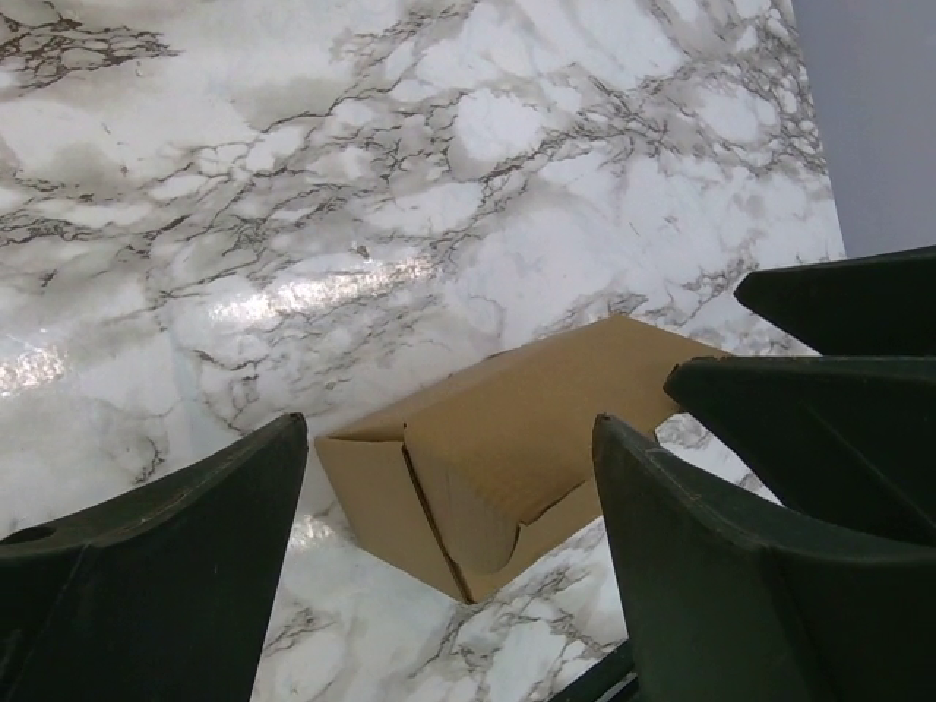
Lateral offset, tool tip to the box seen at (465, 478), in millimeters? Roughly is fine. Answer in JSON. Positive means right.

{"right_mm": 5}

